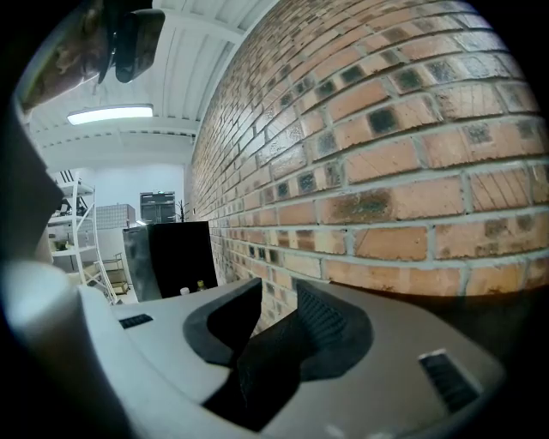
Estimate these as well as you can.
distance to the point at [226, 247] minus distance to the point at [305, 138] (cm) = 46.6
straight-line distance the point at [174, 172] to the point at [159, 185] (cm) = 69.9
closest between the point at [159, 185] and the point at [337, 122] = point at [337, 122]
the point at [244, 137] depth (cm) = 45.7
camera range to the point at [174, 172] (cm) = 369.8
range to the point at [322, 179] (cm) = 23.4
